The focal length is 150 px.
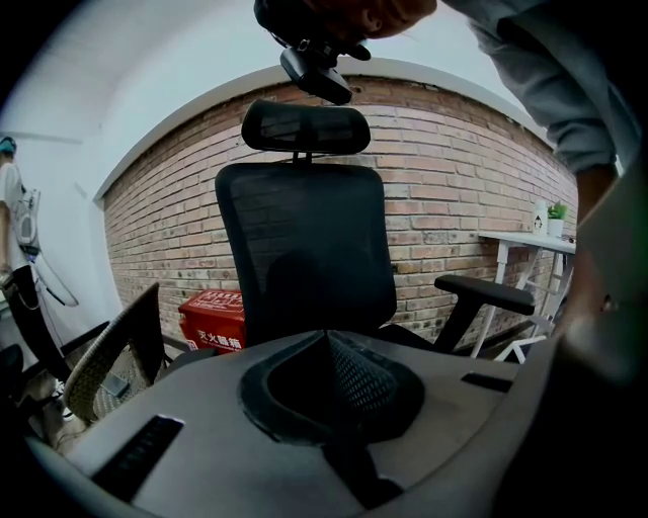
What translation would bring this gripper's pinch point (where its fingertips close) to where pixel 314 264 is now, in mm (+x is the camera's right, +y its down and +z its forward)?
(-30, -31, 302)

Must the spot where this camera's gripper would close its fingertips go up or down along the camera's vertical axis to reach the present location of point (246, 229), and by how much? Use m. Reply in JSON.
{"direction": "up", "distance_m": 0.125}

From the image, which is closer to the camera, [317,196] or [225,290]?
[317,196]

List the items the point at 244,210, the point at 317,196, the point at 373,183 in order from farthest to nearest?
the point at 373,183
the point at 317,196
the point at 244,210

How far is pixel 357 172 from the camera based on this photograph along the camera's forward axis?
497 millimetres

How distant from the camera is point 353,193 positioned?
471 mm

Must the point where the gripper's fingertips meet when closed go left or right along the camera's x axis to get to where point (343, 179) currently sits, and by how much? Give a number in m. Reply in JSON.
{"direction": "right", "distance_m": 0.063}

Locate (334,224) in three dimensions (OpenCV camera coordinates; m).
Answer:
(0.036, -0.096, 0.442)

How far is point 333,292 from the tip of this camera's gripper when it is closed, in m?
0.32

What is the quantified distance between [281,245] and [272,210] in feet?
0.33

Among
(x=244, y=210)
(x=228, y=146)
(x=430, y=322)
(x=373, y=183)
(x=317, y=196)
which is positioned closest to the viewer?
(x=244, y=210)

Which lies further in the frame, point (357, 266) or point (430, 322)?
point (430, 322)

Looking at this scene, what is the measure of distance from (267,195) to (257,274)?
8.65 inches

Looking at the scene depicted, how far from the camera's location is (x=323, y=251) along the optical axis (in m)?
0.42

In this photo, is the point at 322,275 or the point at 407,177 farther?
the point at 407,177

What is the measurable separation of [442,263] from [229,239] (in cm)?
81.0

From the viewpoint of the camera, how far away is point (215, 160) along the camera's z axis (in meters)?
0.57

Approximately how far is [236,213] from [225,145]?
512 mm

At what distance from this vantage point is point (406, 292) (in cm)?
61.5

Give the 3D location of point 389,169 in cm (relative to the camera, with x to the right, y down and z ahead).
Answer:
(26.3, -34.4, 52.3)

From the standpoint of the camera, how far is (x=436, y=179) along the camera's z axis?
1.656 feet

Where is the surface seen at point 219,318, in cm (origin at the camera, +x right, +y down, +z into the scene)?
(-38.1, 22.9, 47.4)

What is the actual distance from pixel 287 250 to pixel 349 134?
1.333ft

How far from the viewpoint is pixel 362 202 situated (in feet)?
1.55

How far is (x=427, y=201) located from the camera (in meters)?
0.53

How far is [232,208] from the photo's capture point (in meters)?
0.36

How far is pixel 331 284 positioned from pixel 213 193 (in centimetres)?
69.4
